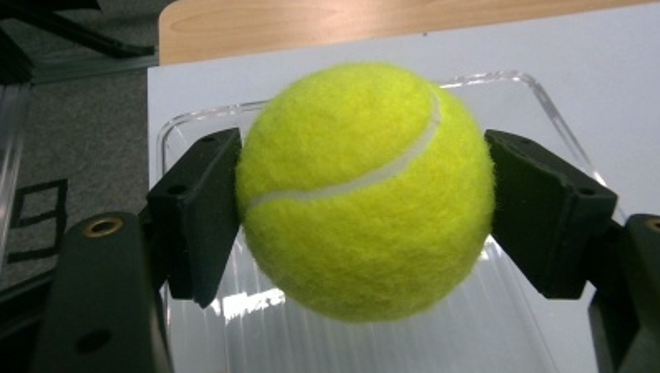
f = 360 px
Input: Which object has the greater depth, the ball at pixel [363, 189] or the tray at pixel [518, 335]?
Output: When the ball at pixel [363, 189] and the tray at pixel [518, 335] are compared by camera distance, the farther is the tray.
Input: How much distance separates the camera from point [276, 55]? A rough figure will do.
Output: The distance from the camera to point [276, 55] is 259 mm.
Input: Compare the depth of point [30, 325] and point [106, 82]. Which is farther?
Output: Of point [30, 325] and point [106, 82], the one with the larger depth is point [106, 82].
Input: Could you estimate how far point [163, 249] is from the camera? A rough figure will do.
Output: From the lens, point [163, 249] is about 79 mm away.
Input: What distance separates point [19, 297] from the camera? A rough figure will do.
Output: Relative to the camera, point [19, 297] sits at a depth of 67 mm.
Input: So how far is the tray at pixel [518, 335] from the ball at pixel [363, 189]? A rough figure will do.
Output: Measured in 3D, the distance from the tray at pixel [518, 335] to the ball at pixel [363, 189] is 147 mm.
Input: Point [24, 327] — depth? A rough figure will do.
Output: Along the camera's viewing axis, point [24, 327] is 66 mm out.
